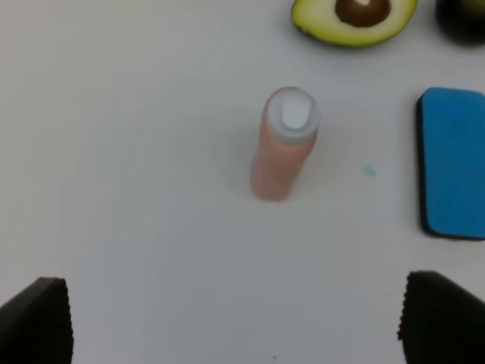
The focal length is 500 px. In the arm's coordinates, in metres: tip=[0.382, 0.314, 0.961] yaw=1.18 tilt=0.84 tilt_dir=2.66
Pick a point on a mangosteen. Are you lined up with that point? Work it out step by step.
Mangosteen: pixel (464, 2)
Spot straight below the gripper: (192, 360)
Offset right in the image ≈ 0.197 m
Offset up in the image ≈ 0.247 m
Image right, in the arm's axes = (cos(yaw), sin(yaw)) = (cos(1.18), sin(1.18)) = (0.381, 0.925)
Image up, in the arm's axes = (-sin(yaw), cos(yaw)) = (-0.925, 0.381)
Move = offset right * image right + offset up * image up = 0.197 * (0.381, 0.925) + 0.247 * (-0.925, 0.381) = (-0.153, 0.276) m
New position = tip + move = (0.382, 0.314) + (-0.153, 0.276) = (0.229, 0.590) m
Distance to move = sqrt((-0.153)^2 + 0.276^2) = 0.316 m
Lined up (within 0.02 m)? 0.316 >= 0.02, so no
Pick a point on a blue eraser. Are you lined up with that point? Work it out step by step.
Blue eraser: pixel (453, 160)
Spot straight below the gripper: (192, 360)
Offset right in the image ≈ 0.188 m
Offset up in the image ≈ 0.135 m
Image right, in the arm's axes = (cos(yaw), sin(yaw)) = (cos(1.18), sin(1.18)) = (0.381, 0.925)
Image up, in the arm's axes = (-sin(yaw), cos(yaw)) = (-0.925, 0.381)
Move = offset right * image right + offset up * image up = 0.188 * (0.381, 0.925) + 0.135 * (-0.925, 0.381) = (-0.053, 0.225) m
New position = tip + move = (0.382, 0.314) + (-0.053, 0.225) = (0.329, 0.539) m
Distance to move = sqrt((-0.053)^2 + 0.225^2) = 0.231 m
Lined up (within 0.02 m)? 0.231 >= 0.02, so no
